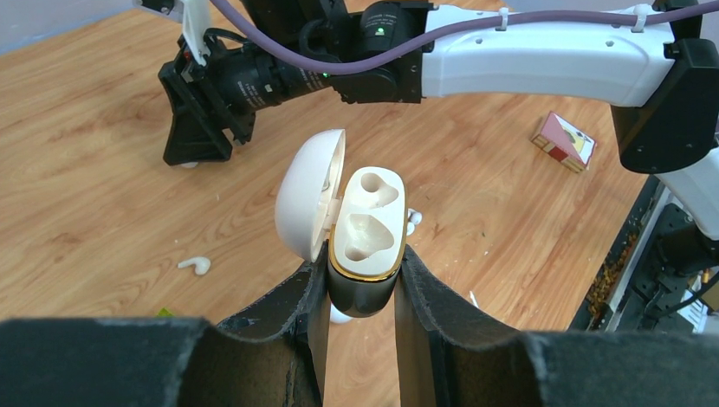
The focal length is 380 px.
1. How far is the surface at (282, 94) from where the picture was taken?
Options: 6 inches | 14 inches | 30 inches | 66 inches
14 inches
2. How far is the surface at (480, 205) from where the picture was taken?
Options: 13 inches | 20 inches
20 inches
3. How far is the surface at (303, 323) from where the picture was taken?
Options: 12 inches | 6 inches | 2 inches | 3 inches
3 inches
